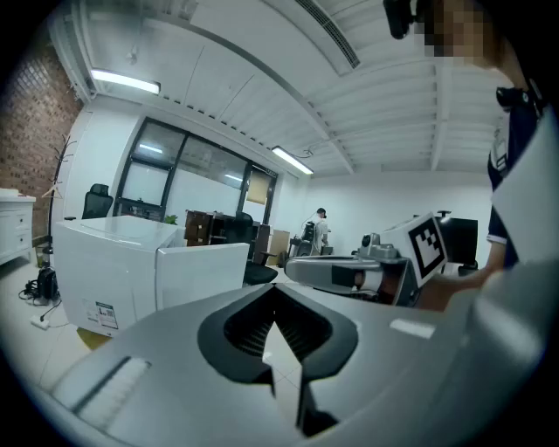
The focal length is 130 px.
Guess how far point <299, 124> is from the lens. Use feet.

6.6 feet.

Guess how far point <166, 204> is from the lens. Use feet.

6.8 feet.

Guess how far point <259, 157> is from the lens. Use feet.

9.9 feet.

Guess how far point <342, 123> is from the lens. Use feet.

5.6 feet.

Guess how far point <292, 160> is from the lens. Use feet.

8.0 feet.

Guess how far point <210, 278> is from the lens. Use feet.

1.1 feet.

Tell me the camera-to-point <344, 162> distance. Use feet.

8.2 feet.

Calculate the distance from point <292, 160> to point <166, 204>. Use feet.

8.5 feet.

